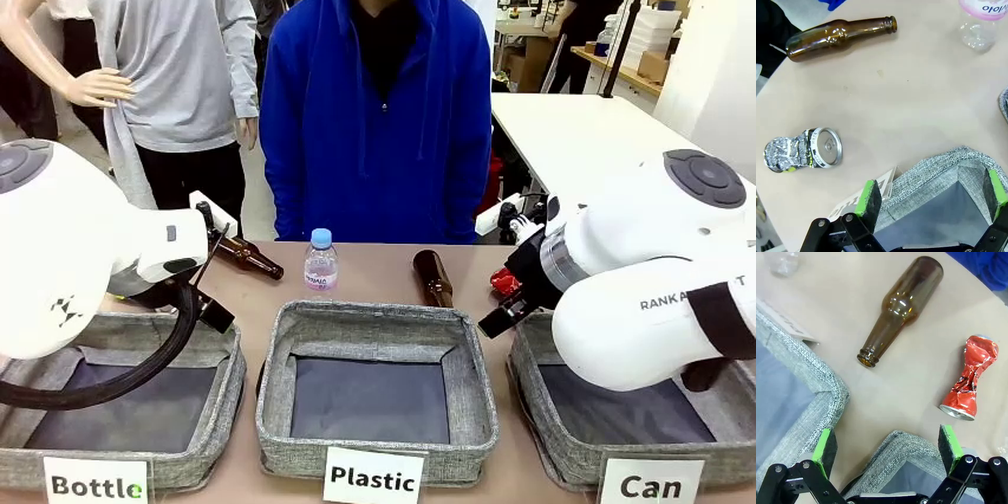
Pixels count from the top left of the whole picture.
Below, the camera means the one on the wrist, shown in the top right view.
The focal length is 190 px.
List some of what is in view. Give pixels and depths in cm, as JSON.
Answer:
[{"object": "crushed silver-grey can", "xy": [803, 152], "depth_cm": 24.5}]

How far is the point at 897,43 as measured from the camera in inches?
10.52

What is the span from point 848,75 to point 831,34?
0.233 feet

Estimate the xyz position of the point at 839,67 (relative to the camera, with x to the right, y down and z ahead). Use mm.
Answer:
(-71, -96, 297)

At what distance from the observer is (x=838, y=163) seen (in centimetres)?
27.8

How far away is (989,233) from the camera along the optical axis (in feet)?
0.218

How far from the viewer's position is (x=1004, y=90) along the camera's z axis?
0.205 metres

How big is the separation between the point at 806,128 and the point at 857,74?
0.125 metres

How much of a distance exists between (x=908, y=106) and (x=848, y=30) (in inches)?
5.71

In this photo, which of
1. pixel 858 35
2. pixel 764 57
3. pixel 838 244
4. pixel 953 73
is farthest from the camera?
pixel 764 57

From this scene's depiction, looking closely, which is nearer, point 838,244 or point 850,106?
point 838,244

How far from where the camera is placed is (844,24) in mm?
257

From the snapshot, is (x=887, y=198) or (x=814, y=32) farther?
(x=814, y=32)

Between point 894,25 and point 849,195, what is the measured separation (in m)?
0.257

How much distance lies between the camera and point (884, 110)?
0.262 metres

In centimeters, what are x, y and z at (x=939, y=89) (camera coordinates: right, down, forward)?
(7.6, -4.8, 23.9)

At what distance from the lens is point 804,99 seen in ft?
1.037

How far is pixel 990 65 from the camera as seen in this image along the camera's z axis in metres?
0.217
